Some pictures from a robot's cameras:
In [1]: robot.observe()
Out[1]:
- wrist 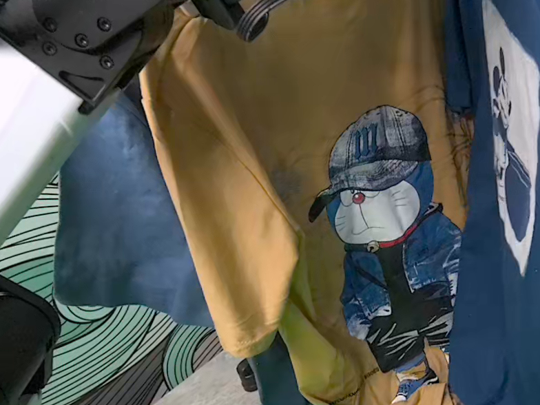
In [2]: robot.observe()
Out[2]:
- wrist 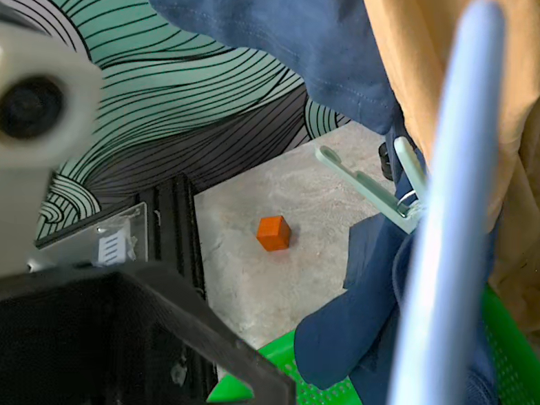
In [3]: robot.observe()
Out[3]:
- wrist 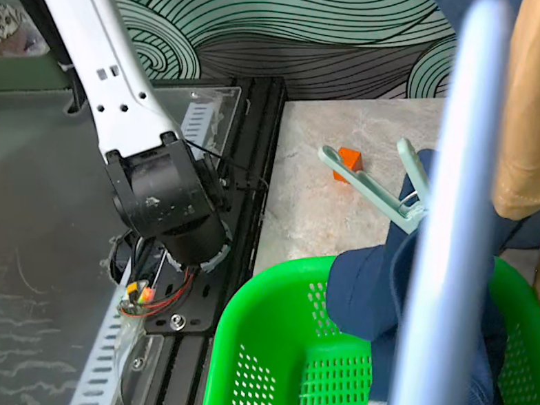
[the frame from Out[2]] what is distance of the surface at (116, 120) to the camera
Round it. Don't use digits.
seventy-three centimetres
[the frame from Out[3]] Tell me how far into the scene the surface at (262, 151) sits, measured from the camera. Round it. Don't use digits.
sixty-eight centimetres
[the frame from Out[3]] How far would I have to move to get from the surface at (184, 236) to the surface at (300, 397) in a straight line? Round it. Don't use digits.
nineteen centimetres
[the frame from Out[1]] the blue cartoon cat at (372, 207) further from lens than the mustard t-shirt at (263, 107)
yes
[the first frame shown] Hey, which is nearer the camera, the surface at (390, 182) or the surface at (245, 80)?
the surface at (245, 80)
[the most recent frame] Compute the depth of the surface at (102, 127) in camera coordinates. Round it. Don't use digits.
forty-six centimetres
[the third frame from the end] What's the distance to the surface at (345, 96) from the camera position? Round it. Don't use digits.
forty-six centimetres
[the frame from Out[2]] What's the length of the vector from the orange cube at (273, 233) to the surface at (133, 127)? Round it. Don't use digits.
twenty-seven centimetres
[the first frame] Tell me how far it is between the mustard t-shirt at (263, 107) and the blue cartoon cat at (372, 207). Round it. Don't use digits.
seventeen centimetres
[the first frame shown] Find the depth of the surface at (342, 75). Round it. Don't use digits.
forty-five centimetres
